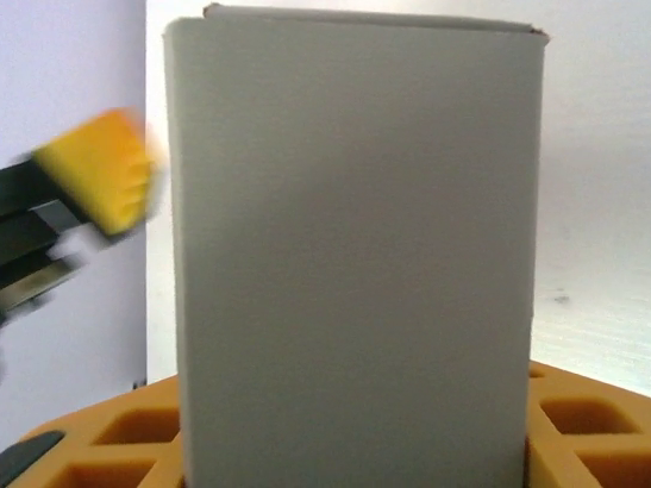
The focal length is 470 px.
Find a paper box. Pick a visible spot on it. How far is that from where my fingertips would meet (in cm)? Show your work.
Where the fingertips would meet: pixel (371, 378), depth: about 9.4 cm
Paper box: pixel (352, 237), depth: about 5.6 cm
Forward = object depth - fingertip depth = 5.6 - 9.4 = -3.8 cm
Right of the fingertips: about -0.3 cm
Down from the fingertips: about -3.1 cm
Distance = sqrt(forward^2 + right^2 + down^2) = sqrt((-3.8)^2 + (-0.3)^2 + (-3.1)^2) = 4.9 cm
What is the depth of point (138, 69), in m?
0.613
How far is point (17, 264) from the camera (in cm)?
21.0
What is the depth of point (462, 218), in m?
0.058
